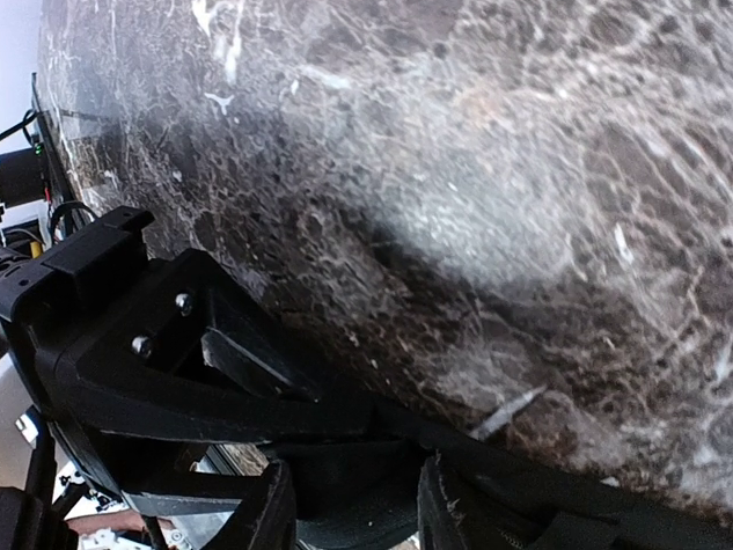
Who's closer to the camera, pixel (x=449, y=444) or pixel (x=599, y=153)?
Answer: pixel (x=599, y=153)
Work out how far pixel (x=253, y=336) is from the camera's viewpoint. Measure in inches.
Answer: 4.4 in
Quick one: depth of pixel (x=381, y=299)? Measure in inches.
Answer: 3.9 in
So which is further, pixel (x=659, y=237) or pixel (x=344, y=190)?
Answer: pixel (x=344, y=190)
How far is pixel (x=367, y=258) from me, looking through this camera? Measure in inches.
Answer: 3.8 in
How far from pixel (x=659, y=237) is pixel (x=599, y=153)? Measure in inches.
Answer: 0.7 in
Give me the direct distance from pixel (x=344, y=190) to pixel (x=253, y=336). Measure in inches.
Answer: 2.0 in
